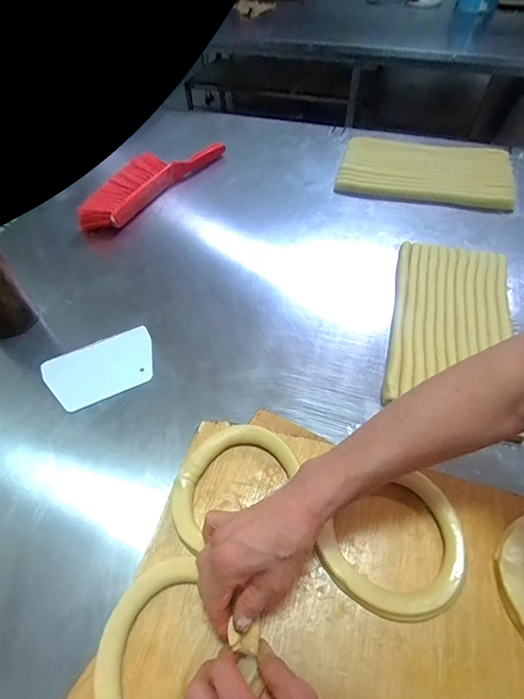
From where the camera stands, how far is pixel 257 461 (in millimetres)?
444

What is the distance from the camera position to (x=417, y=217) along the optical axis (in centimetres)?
75.5

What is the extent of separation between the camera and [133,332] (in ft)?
1.895

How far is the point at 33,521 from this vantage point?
417mm

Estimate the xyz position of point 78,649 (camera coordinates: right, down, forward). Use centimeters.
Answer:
(-16.8, 27.4, 35.1)

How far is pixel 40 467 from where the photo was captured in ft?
1.499

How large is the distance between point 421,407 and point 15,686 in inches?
16.65

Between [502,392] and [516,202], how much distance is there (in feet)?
2.175

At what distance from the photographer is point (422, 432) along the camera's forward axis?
0.974ft

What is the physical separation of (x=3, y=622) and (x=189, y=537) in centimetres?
18.6

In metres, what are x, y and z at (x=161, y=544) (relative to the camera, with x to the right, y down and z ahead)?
(-0.103, 0.200, 0.393)

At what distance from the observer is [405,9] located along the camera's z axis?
5.673 feet

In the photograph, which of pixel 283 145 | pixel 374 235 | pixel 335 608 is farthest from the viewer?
pixel 283 145

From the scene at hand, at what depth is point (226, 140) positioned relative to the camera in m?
0.985

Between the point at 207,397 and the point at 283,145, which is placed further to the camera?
the point at 283,145

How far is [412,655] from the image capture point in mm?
336

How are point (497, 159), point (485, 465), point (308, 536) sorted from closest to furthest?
point (308, 536) < point (485, 465) < point (497, 159)

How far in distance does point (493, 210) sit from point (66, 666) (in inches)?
37.86

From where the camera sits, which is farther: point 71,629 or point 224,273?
point 224,273

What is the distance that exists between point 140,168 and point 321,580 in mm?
802

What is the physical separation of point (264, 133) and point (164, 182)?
1.148ft

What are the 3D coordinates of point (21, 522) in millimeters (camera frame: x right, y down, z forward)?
(-261, 187, 416)
